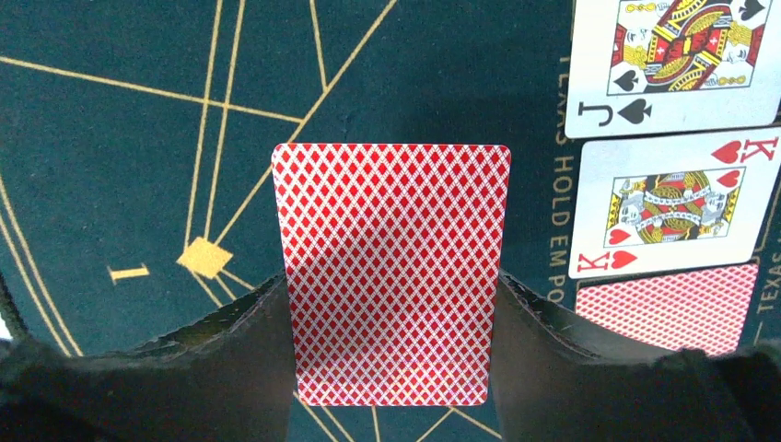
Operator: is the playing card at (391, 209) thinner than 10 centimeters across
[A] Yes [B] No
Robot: [A]
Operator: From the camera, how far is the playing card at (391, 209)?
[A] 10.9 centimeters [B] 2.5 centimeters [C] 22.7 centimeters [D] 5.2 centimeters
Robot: [A]
